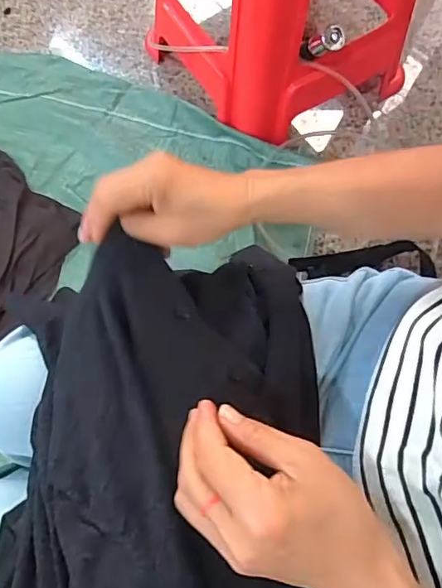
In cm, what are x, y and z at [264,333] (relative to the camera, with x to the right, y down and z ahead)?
(3.4, 2.8, 43.1)

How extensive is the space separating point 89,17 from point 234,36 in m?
0.479

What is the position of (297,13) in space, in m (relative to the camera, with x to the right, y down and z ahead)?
(0.118, -0.441, 0.731)

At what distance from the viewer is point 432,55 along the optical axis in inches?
41.07

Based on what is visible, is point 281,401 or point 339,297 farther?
point 339,297

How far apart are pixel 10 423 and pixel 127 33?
3.031ft

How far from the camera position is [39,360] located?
43.3 cm

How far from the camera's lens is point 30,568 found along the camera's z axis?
0.374 m

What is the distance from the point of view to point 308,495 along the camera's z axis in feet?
1.003

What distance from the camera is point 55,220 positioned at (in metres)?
0.878

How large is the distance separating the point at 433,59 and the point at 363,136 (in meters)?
0.268

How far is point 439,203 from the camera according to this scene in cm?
38.8

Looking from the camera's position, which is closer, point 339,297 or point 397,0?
point 339,297

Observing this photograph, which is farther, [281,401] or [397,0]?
[397,0]

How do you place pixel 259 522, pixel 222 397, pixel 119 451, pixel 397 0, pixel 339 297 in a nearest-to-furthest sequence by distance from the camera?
pixel 259 522, pixel 119 451, pixel 222 397, pixel 339 297, pixel 397 0

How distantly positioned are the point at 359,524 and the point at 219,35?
40.53 inches

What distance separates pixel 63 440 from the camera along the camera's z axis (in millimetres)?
368

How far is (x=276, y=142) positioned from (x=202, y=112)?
0.163m

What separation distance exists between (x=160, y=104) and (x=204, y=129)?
0.367 ft

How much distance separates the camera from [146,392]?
0.375 meters

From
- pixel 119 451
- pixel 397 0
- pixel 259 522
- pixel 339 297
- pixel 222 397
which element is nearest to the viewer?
pixel 259 522

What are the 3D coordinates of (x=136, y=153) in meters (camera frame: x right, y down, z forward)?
(-0.169, -0.282, 0.944)

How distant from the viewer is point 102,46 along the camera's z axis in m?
1.025
